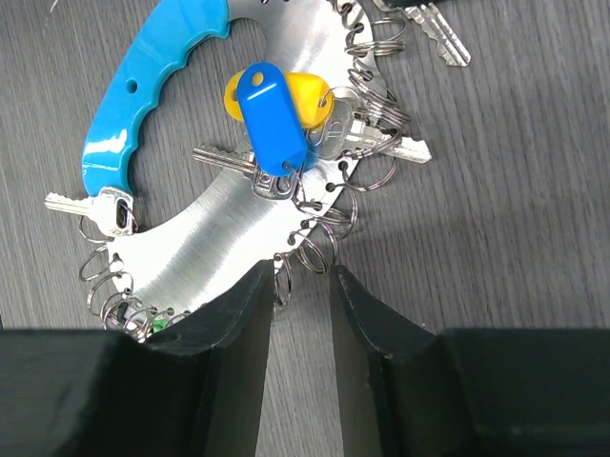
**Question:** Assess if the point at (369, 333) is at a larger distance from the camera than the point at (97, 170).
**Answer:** No

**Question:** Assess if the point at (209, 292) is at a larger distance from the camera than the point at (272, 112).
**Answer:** Yes

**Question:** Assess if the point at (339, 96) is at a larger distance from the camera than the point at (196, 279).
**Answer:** No

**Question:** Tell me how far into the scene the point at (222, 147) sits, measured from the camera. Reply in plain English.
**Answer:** I'd say 6.6 in.

